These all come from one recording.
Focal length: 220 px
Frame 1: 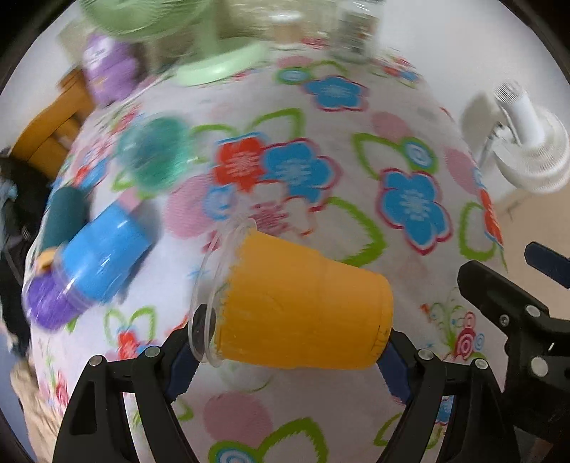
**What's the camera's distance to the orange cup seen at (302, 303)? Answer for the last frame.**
0.078 meters

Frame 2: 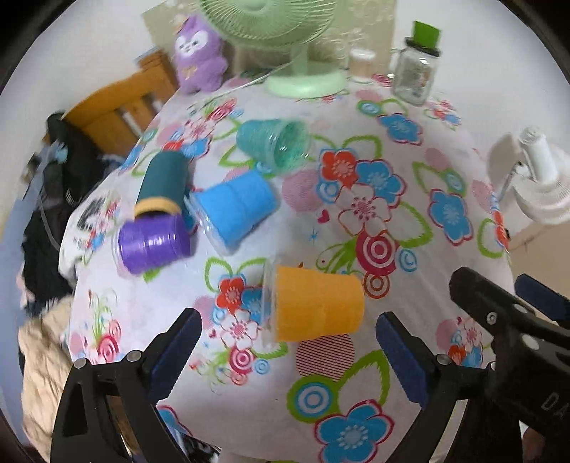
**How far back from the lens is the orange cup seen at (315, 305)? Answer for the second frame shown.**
0.156 meters

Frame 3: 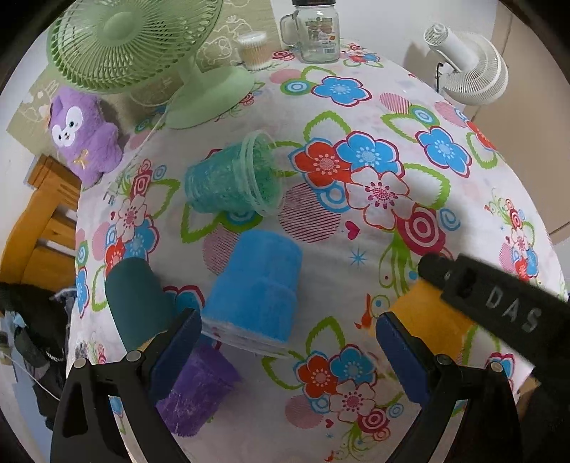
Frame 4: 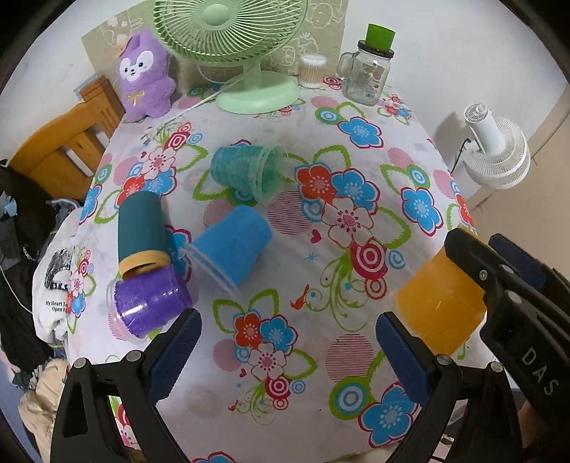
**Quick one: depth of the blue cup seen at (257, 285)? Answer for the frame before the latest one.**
0.137 meters

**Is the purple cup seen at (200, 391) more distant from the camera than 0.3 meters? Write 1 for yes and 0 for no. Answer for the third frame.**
0

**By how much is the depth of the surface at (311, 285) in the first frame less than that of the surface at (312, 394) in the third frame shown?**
0.078 meters

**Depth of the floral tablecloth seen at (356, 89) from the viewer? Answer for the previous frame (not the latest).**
0.257 meters

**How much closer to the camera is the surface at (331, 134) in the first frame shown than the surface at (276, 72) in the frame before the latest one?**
0.103 meters

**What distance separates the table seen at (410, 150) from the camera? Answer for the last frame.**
0.334 meters

